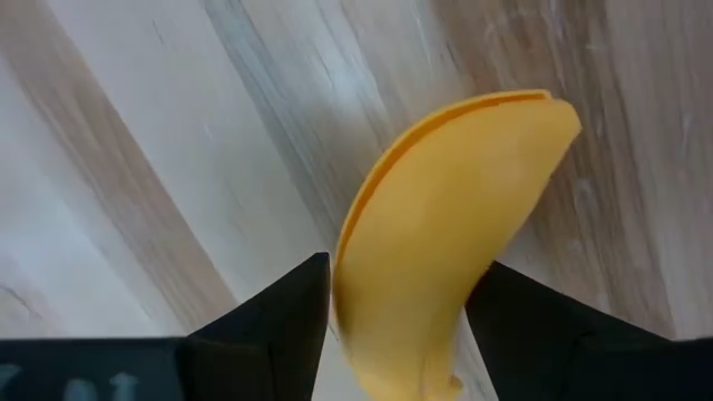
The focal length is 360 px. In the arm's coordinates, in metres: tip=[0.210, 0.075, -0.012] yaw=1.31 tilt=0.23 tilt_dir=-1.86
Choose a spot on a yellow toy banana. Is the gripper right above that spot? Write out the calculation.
Yellow toy banana: pixel (447, 223)
Going straight down, the gripper lands at: (393, 267)
Offset right in the image ≈ 0.014 m
Offset up in the image ≈ 0.024 m
Image right, in the arm's axes = (cos(yaw), sin(yaw)) = (cos(1.31), sin(1.31)) = (0.258, 0.966)
Image up, in the arm's axes = (-sin(yaw), cos(yaw)) = (-0.966, 0.258)
Move = offset right * image right + offset up * image up = 0.014 * (0.258, 0.966) + 0.024 * (-0.966, 0.258) = (-0.020, 0.020) m
Target = tip + move = (0.210, 0.075) + (-0.020, 0.020) = (0.190, 0.095) m
Distance to move = sqrt((-0.020)^2 + 0.020^2) = 0.028 m
Lined up (within 0.02 m)? 0.028 >= 0.02, so no
